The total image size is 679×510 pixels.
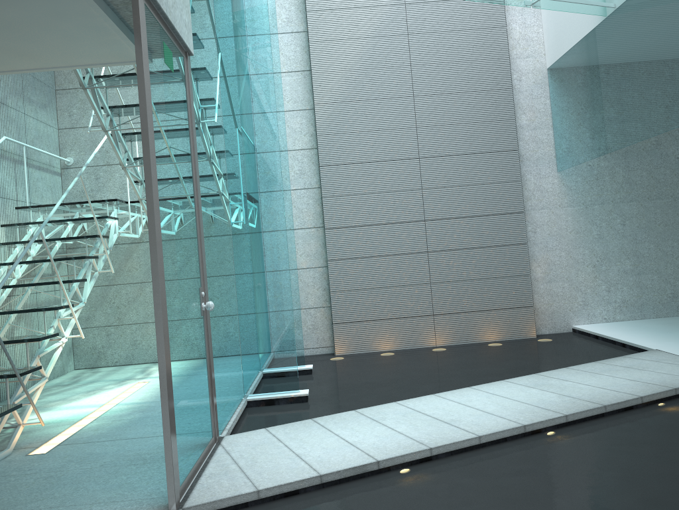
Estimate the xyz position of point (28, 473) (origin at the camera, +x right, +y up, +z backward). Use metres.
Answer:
(-1.48, -1.14, -2.80)

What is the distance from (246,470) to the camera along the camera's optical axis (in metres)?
2.58

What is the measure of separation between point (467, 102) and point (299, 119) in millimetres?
1701

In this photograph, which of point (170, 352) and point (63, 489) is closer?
point (170, 352)

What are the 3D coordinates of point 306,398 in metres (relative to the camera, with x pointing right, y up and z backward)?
(-0.22, -1.10, -3.97)

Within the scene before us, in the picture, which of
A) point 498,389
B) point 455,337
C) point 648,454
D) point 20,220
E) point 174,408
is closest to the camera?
point 174,408

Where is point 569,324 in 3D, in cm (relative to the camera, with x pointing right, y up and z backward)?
(234, -91, -598)

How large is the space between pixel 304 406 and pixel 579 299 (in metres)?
3.45

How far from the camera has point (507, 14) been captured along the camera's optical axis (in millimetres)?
6092

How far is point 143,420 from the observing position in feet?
11.9

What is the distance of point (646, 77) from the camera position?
14.0 feet

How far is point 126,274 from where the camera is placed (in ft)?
19.4

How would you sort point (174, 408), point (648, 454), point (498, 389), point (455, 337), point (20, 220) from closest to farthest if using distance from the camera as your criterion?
point (174, 408)
point (648, 454)
point (498, 389)
point (20, 220)
point (455, 337)

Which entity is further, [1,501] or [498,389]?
[498,389]

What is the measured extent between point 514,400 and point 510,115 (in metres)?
3.37

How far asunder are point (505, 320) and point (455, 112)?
2109 millimetres

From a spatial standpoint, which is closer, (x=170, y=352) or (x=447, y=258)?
(x=170, y=352)

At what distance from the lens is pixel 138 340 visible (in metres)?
5.88

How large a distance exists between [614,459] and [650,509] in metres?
0.48

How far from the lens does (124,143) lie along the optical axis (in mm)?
4370

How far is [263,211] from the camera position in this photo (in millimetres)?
4068

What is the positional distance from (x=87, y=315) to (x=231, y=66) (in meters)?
3.20

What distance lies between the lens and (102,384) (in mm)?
4936
